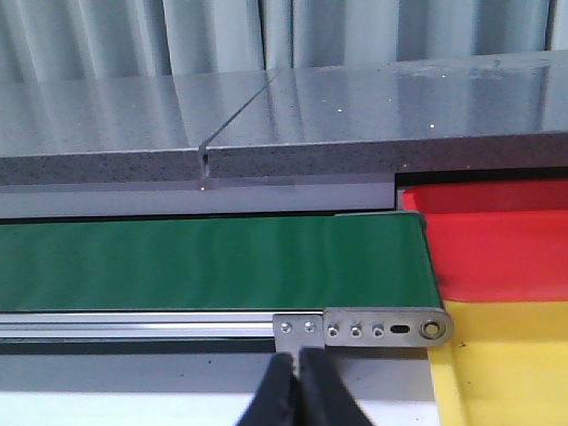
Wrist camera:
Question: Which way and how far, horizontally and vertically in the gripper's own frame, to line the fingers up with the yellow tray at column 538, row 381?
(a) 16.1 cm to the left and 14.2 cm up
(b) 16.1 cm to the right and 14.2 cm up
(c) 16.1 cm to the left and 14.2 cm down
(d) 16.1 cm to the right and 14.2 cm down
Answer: d

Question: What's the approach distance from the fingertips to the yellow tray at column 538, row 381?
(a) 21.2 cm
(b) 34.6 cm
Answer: a

